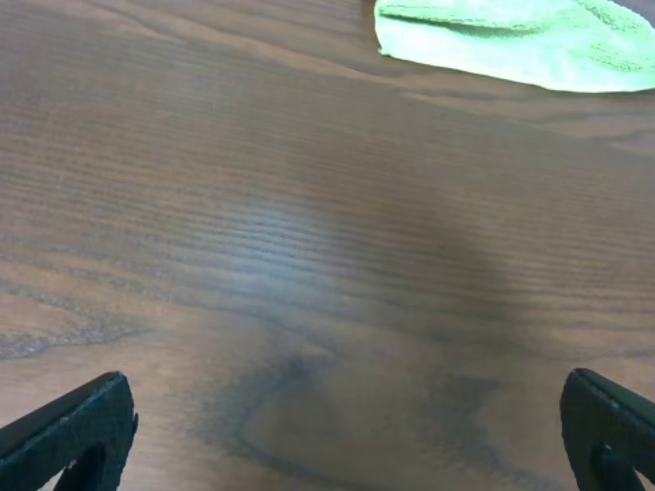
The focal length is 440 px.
In the real scene, the point at 457,424 and the point at 343,87 are separated by 20.6 centimeters, point to point.
The camera is separated from the point at 264,323 by 19.6 centimeters.
The z-distance from the camera to the point at 457,424 is 19.2 centimeters.
Judging by eye, the point at 343,87 is 28.2 centimeters from the camera.
From the lens, the point at 601,458 is about 8.1 centimeters away.
